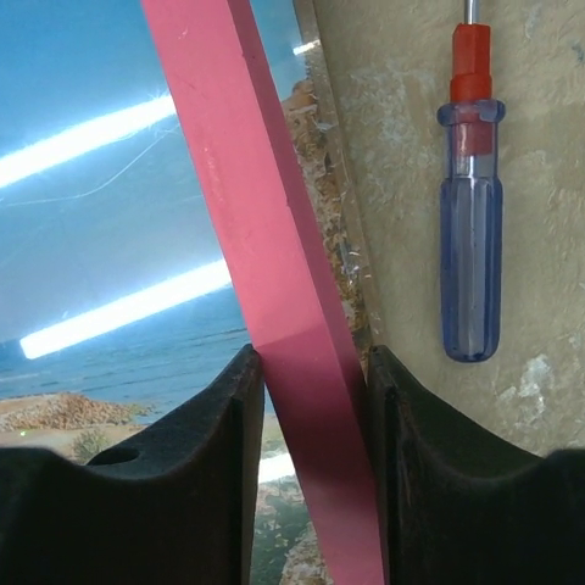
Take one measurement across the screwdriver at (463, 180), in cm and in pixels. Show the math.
Physical span: about 1.6 cm
Edge pixels: (444, 180), (499, 180)
Span in pixels = 499 - 444 = 55 px
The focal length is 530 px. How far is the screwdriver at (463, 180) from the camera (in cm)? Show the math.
Distance = focal length * physical span / span in pixels = 530 * 1.6 / 55 = 15.4 cm
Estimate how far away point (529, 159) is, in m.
0.173
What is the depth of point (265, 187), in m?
0.128
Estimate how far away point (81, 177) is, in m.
0.191
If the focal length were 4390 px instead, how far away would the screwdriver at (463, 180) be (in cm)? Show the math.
Distance = focal length * physical span / span in pixels = 4390 * 1.6 / 55 = 127.7 cm
